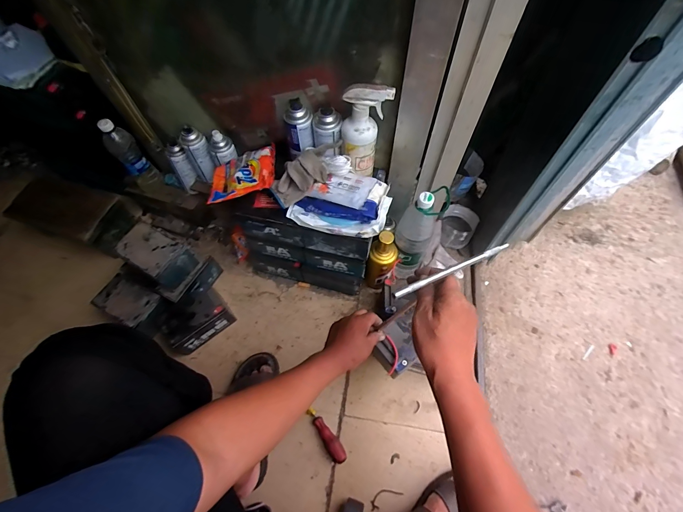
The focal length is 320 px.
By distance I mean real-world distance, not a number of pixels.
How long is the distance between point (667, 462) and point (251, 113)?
1.283 metres

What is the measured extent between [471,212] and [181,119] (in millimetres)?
808

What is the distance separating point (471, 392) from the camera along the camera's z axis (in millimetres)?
334

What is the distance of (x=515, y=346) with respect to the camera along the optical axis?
835 millimetres

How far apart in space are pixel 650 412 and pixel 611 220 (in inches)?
23.72

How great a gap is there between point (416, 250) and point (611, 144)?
1.448ft

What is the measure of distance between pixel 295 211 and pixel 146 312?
459 mm

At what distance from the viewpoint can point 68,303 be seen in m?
0.899

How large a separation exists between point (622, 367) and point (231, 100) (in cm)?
119.8

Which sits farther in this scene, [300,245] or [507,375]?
[507,375]

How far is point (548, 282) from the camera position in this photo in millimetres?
928

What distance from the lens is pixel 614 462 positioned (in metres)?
0.752

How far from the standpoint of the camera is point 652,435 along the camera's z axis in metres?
0.775

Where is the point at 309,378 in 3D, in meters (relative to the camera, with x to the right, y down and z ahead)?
(-0.048, 0.187, 0.483)

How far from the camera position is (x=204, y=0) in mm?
570

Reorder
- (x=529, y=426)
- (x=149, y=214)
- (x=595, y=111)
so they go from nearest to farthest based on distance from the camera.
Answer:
1. (x=595, y=111)
2. (x=529, y=426)
3. (x=149, y=214)

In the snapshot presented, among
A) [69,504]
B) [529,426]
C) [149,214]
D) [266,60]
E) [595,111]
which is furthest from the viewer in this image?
[149,214]

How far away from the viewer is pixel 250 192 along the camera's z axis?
67.7 centimetres

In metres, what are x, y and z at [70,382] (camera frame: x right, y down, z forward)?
(-0.275, 0.128, 0.320)

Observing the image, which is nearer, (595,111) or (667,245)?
(595,111)

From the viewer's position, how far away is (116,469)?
0.886 ft

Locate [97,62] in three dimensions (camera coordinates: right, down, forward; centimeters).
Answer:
(-49.9, -39.4, 64.5)
